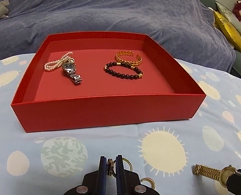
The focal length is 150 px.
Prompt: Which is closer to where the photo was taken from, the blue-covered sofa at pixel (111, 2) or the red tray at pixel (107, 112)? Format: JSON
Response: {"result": "red tray"}

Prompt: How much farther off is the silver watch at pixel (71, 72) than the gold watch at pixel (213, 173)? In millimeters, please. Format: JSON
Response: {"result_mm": 121}

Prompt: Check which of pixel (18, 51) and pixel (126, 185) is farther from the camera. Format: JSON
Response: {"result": "pixel (18, 51)"}

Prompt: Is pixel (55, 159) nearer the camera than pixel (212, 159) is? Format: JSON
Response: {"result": true}

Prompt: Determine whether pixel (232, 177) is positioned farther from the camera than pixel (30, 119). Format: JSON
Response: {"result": false}

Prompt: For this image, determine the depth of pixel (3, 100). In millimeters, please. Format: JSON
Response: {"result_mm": 186}

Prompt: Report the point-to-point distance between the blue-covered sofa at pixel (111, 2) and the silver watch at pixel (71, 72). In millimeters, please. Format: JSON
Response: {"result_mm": 956}

